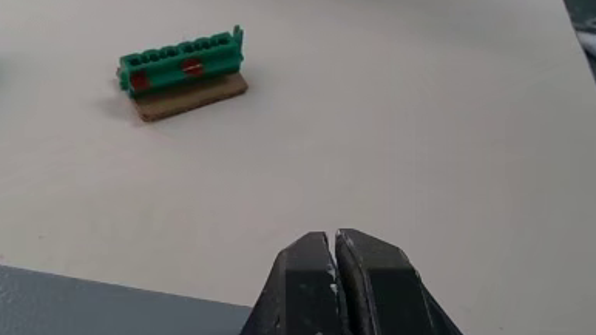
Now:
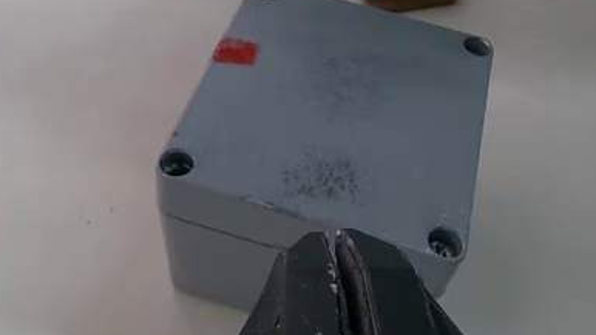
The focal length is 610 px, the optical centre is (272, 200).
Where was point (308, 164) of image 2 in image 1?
out of view
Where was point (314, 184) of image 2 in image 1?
out of view
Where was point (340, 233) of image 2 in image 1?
on the gripper
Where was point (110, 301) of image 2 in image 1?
out of view
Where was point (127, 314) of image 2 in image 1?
out of view
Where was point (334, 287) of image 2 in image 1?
on the gripper
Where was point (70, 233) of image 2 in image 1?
out of view
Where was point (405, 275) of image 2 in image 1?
on the gripper
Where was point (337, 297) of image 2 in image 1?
on the gripper
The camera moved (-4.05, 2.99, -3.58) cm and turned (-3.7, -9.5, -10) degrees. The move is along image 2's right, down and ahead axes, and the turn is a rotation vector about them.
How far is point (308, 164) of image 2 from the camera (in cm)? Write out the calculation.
Same point in image 1: out of view, so can't triangulate
Depth by eye ≈ 12.5 cm
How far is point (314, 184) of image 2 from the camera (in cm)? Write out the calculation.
Same point in image 1: out of view, so can't triangulate
Depth by eye ≈ 12.2 cm
